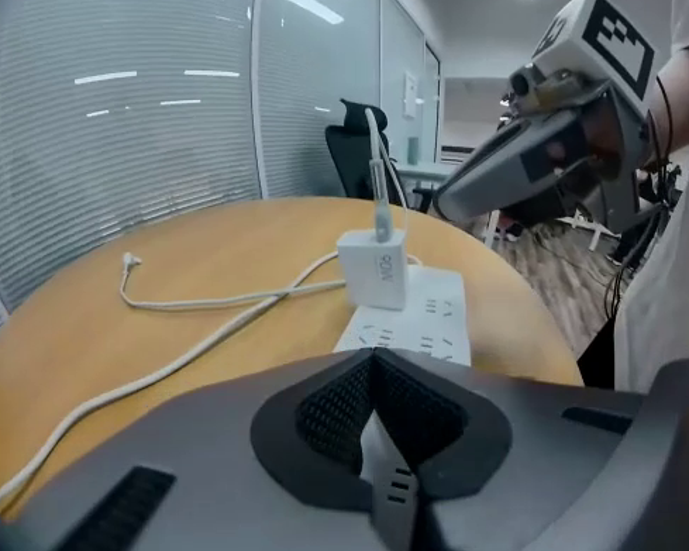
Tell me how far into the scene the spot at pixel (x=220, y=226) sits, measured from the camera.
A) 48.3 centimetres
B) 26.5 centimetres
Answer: A)
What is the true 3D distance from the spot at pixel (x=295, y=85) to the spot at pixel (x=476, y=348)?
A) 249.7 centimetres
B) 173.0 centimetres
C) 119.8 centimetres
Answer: C)
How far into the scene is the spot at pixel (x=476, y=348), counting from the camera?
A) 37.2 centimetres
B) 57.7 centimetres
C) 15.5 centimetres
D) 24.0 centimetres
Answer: C)
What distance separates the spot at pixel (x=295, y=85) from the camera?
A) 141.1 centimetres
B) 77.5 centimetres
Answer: B)
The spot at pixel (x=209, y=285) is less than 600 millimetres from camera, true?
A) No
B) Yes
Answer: B)
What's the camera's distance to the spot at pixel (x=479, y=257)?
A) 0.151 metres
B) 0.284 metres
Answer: B)
